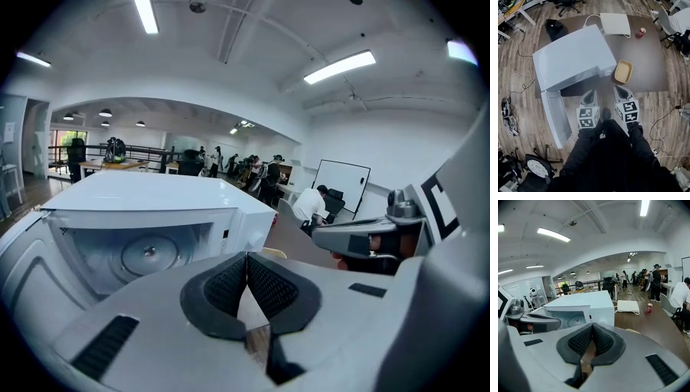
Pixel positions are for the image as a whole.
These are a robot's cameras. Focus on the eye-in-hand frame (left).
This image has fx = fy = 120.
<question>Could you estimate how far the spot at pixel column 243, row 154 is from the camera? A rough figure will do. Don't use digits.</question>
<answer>five hundred twelve centimetres</answer>
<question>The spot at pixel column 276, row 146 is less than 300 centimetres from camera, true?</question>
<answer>no</answer>
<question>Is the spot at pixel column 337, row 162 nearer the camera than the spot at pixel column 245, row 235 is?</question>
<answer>no</answer>
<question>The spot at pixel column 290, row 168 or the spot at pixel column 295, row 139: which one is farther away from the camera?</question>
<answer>the spot at pixel column 290, row 168</answer>
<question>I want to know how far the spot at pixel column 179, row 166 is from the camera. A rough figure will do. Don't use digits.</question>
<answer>one hundred thirty-five centimetres</answer>
